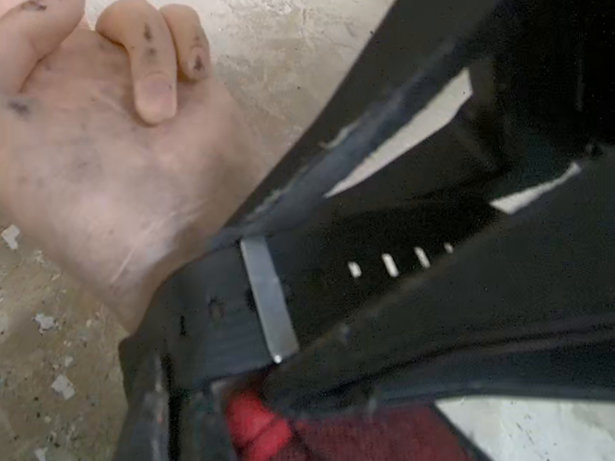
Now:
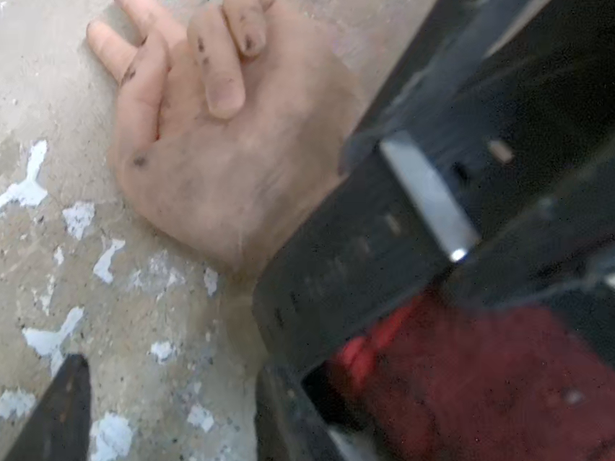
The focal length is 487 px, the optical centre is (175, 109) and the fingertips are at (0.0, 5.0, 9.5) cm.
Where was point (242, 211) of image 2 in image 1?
[146, 226]
